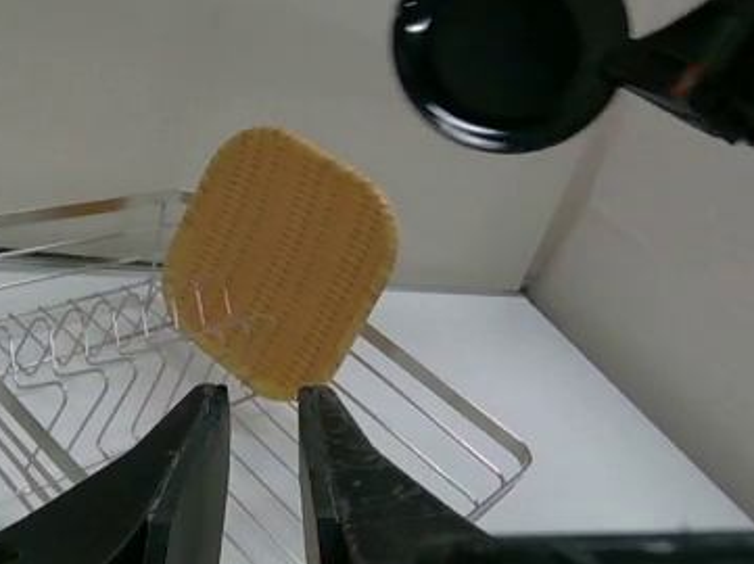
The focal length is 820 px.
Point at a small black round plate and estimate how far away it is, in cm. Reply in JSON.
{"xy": [510, 15], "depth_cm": 51.6}
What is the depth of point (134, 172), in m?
0.810
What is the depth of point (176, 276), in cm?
72.7
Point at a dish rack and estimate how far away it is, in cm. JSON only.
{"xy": [46, 339], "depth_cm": 70.5}
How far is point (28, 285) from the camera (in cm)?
76.0
